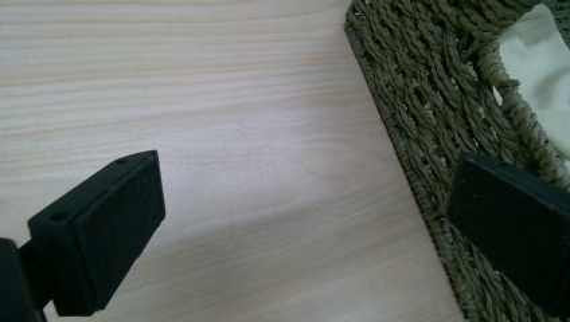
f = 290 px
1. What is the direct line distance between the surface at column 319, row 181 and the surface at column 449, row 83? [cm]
The straight-line distance between the surface at column 319, row 181 and the surface at column 449, row 83 is 8.4 cm.
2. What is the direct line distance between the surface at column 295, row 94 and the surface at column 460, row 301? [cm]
The straight-line distance between the surface at column 295, row 94 and the surface at column 460, row 301 is 15.5 cm.
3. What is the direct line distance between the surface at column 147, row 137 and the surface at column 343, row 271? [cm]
The straight-line distance between the surface at column 147, row 137 and the surface at column 343, row 271 is 12.7 cm.
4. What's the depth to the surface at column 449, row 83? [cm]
The surface at column 449, row 83 is at a depth of 14.4 cm.
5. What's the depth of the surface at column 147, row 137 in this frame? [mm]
In this image, the depth of the surface at column 147, row 137 is roughly 155 mm.
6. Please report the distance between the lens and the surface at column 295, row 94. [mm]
In this image, the depth of the surface at column 295, row 94 is roughly 187 mm.
